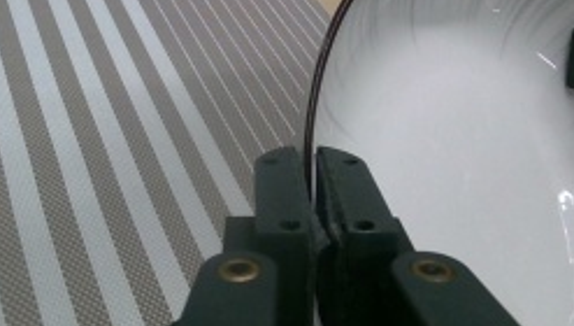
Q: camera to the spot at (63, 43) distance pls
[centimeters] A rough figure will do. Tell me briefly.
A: The spot at (63, 43) is at a depth of 28 cm.
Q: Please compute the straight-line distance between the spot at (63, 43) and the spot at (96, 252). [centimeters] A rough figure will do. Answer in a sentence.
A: distance from the spot at (63, 43) to the spot at (96, 252) is roughly 14 cm
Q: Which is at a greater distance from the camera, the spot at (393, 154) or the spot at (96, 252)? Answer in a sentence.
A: In terms of distance to the camera, between the spot at (393, 154) and the spot at (96, 252) the larger belongs to the spot at (96, 252).
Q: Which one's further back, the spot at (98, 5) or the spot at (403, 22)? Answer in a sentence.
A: For the spot at (98, 5) versus the spot at (403, 22), the deeper object is the spot at (98, 5).
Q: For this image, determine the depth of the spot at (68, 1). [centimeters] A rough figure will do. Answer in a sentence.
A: From the lens, the spot at (68, 1) is about 30 cm away.
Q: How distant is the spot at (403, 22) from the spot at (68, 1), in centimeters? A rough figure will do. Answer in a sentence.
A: Taking depth into account, the spot at (68, 1) and the spot at (403, 22) are 22 cm apart.
